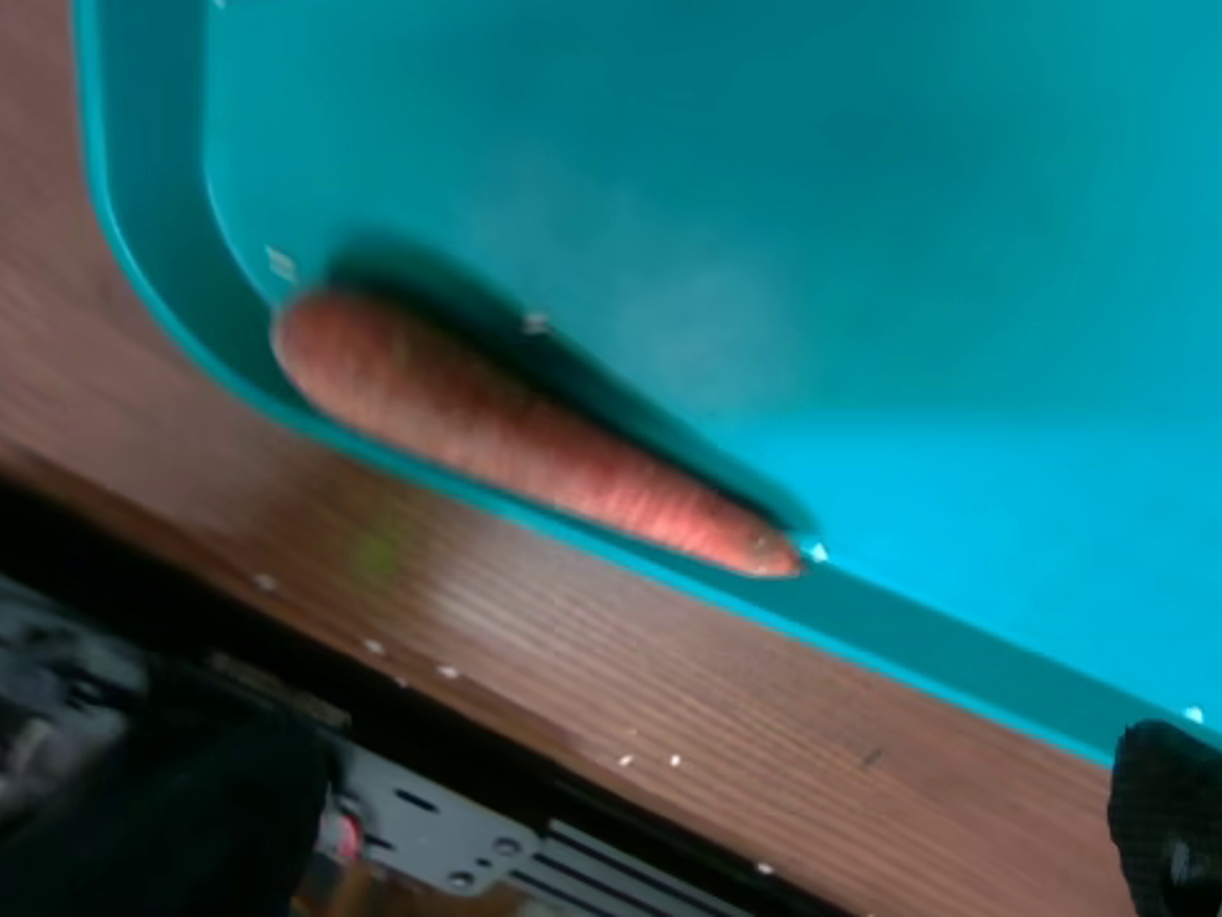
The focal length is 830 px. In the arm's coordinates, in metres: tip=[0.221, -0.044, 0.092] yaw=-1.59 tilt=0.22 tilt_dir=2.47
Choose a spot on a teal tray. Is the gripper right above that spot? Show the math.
Teal tray: pixel (1037, 276)
Where the gripper would land: (783, 343)
Offset right in the image ≈ 0.048 m
Offset up in the image ≈ 0.019 m
Image right, in the arm's axes = (cos(yaw), sin(yaw)) = (cos(-1.59), sin(-1.59)) = (-0.019, -1.000)
Image up, in the arm's axes = (-sin(yaw), cos(yaw)) = (1.000, -0.019)
Move = offset right · image right + offset up · image up = 0.048 · (-0.019, -1.000) + 0.019 · (1.000, -0.019) = (0.018, -0.048) m
Target = tip + move = (0.221, -0.044) + (0.018, -0.048) = (0.239, -0.092) m
Distance to move = √(0.018² + (-0.048)²) = 0.051 m
Lined up (within 0.02 m)? 0.051 ≥ 0.02, so no
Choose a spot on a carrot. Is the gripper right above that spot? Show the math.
Carrot: pixel (380, 368)
Where the gripper would land: (783, 343)
Offset right in the image ≈ -0.080 m
Offset up in the image ≈ 0.000 m
Image right, in the arm's axes = (cos(yaw), sin(yaw)) = (cos(-1.59), sin(-1.59)) = (-0.019, -1.000)
Image up, in the arm's axes = (-sin(yaw), cos(yaw)) = (1.000, -0.019)
Move = offset right · image right + offset up · image up = -0.080 · (-0.019, -1.000) + 0.000 · (1.000, -0.019) = (0.002, 0.080) m
Target = tip + move = (0.221, -0.044) + (0.002, 0.080) = (0.223, 0.036) m
Distance to move = √(0.002² + 0.080²) = 0.080 m
Lined up (within 0.02 m)? 0.080 ≥ 0.02, so no
